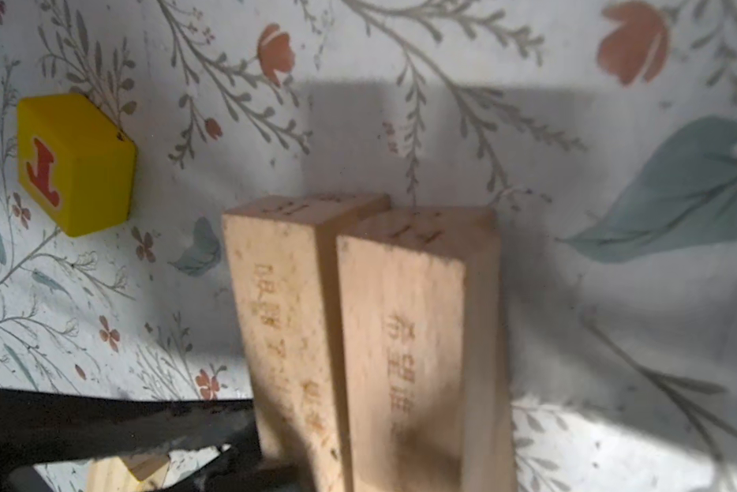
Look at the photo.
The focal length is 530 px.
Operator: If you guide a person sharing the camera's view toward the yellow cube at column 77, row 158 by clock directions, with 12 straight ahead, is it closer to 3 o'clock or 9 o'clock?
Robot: 9 o'clock
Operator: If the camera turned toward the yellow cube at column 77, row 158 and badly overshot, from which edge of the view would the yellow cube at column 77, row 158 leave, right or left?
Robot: right
